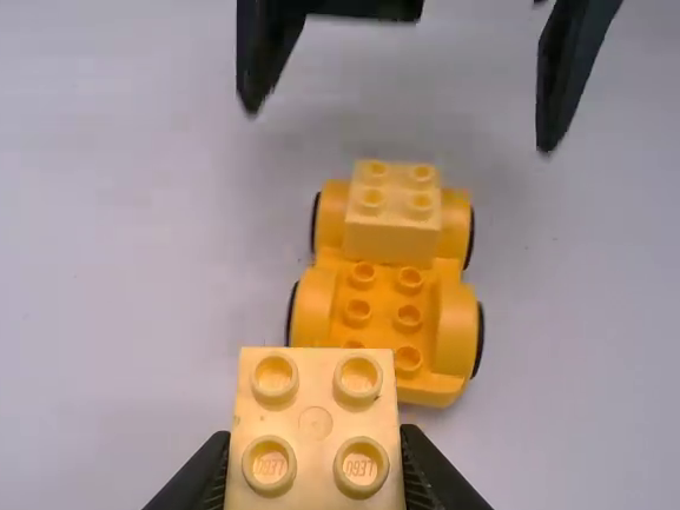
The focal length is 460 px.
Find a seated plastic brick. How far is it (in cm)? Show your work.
Pixel: (394, 230)
Opposite edges: (345, 206), (442, 217)
Size in pixels = sqrt((442 - 345)^2 + (217 - 206)^2) = 98 px
Real size: about 3.2 cm
Distance = focal length * real size / size in pixels = 460 * 3.2 / 98 = 15.0 cm
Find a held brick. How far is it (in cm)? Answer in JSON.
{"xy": [315, 508], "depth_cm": 7.9}
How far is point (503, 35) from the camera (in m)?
0.330
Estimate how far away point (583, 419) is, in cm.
14.7
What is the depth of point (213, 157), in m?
0.244
